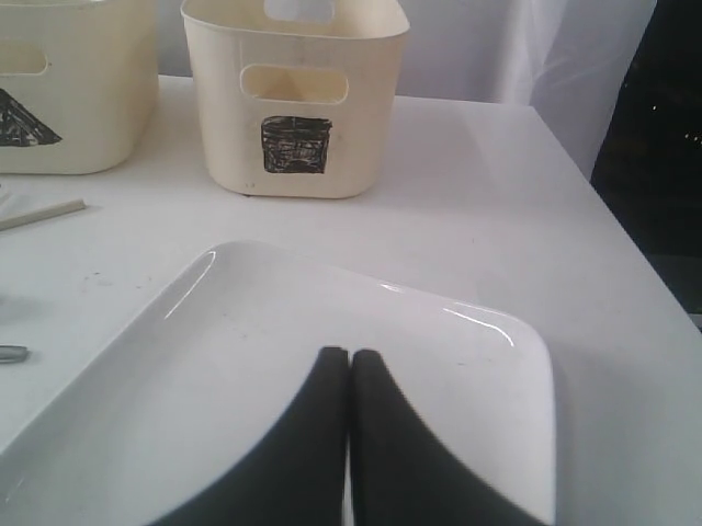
Check whether the camera can see a plate.
Yes.
Between point column 170, row 283 and the square bin located at column 294, row 92, what's the distance in mm? Not visible? Then just say "n/a".
292 millimetres.
